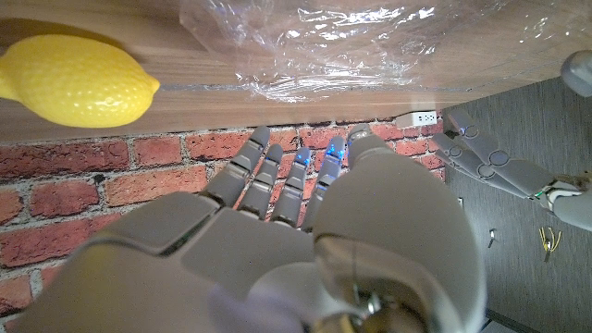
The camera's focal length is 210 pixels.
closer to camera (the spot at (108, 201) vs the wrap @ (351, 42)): The wrap @ (351, 42).
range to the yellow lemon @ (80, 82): 13.2 cm.
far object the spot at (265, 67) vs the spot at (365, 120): The spot at (365, 120).
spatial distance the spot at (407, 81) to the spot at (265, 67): 26.3 cm.
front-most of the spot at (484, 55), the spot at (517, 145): The spot at (484, 55).
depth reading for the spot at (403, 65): 28.3 cm.
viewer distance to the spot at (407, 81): 35.8 cm.
